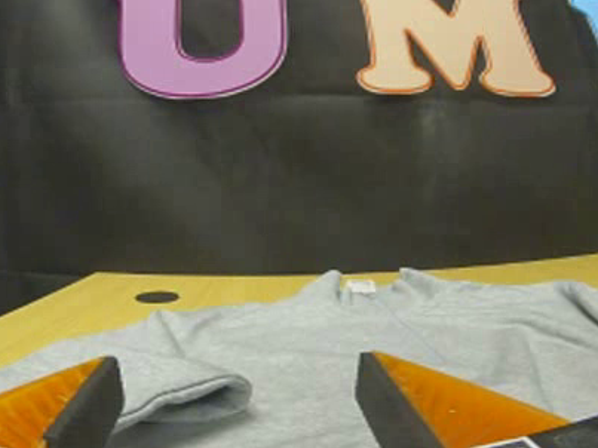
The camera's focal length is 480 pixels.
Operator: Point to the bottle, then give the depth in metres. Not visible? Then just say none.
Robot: none
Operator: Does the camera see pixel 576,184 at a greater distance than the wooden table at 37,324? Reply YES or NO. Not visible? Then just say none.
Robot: YES
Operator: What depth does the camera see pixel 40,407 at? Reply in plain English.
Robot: Pixel 40,407 sits 0.099 m from the camera.
